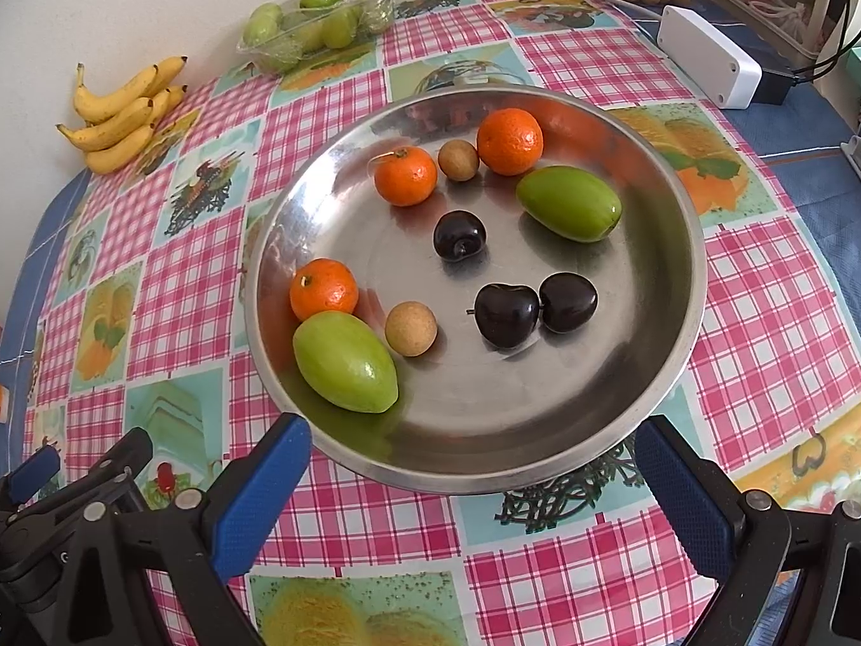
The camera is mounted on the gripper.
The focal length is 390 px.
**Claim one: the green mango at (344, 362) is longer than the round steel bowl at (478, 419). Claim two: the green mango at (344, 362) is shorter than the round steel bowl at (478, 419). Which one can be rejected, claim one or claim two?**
claim one

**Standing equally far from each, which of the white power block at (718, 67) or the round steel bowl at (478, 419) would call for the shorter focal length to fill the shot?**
the round steel bowl

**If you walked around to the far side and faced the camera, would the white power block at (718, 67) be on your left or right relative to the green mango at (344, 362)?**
left

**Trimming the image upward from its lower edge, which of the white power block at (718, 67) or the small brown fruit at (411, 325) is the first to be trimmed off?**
the small brown fruit

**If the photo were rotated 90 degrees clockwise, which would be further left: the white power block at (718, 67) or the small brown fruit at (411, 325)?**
the small brown fruit

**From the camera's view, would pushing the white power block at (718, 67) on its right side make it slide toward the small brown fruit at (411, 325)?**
yes

